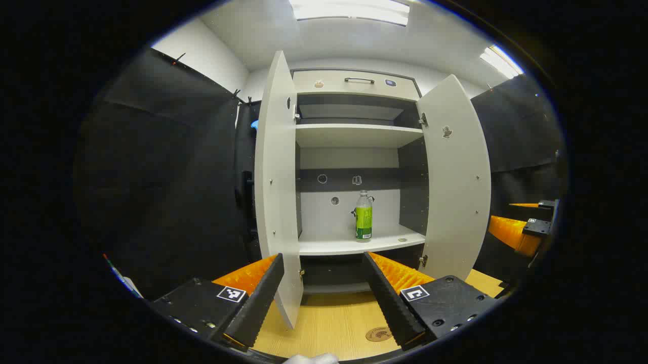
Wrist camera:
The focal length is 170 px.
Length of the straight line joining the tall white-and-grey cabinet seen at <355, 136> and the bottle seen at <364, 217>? roughly 335 millimetres
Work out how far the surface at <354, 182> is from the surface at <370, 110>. roughly 381 millimetres
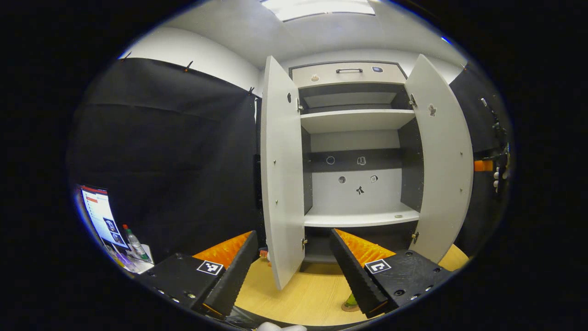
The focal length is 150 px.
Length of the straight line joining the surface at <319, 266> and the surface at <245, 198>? roughly 751 millimetres
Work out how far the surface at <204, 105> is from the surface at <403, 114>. roughly 1068 millimetres
